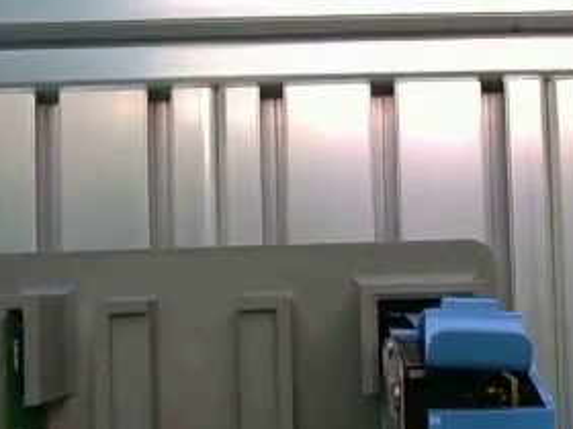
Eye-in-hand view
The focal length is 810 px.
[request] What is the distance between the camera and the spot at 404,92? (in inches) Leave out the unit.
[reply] 11.4
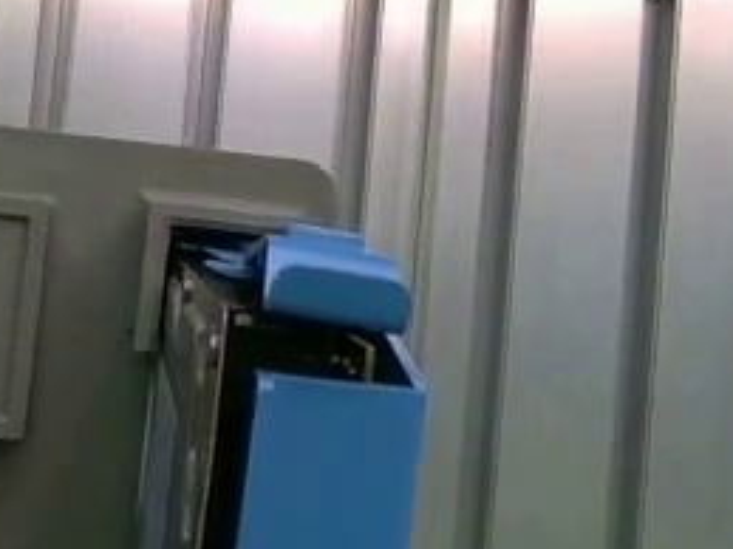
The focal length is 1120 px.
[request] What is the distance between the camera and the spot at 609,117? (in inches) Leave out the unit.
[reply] 12.1
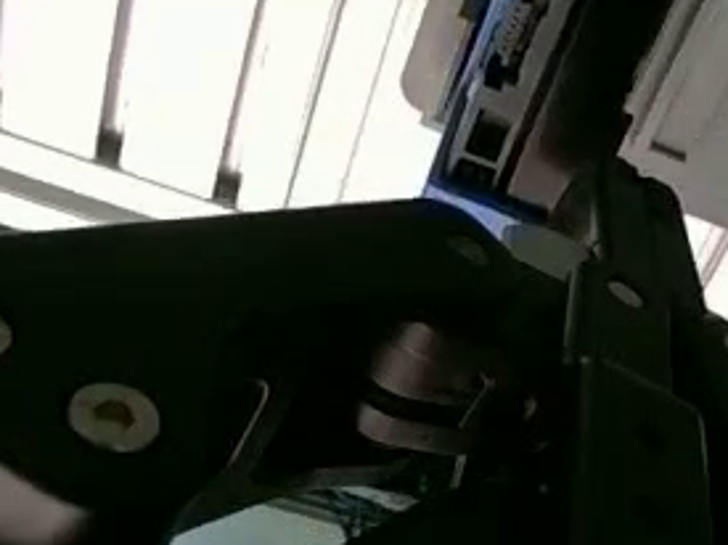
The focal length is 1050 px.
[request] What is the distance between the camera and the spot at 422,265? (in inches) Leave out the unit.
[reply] 4.3
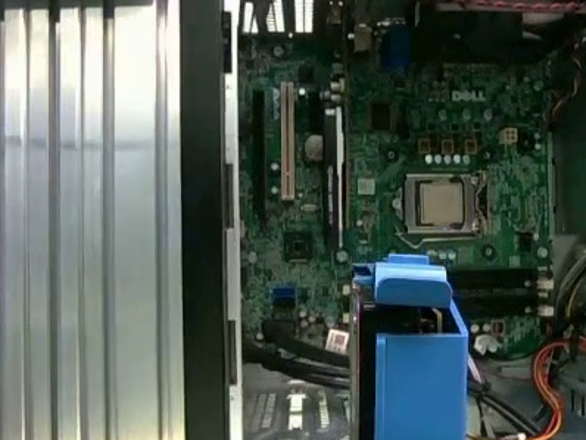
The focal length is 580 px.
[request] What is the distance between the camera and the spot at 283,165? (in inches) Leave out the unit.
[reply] 16.7
